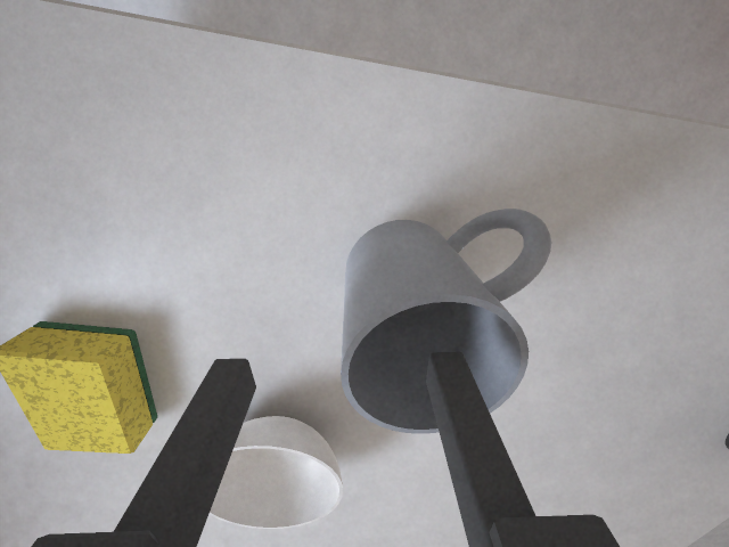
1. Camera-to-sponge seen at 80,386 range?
19.1 centimetres
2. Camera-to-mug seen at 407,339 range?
18.8 centimetres
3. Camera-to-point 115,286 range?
19.5 centimetres
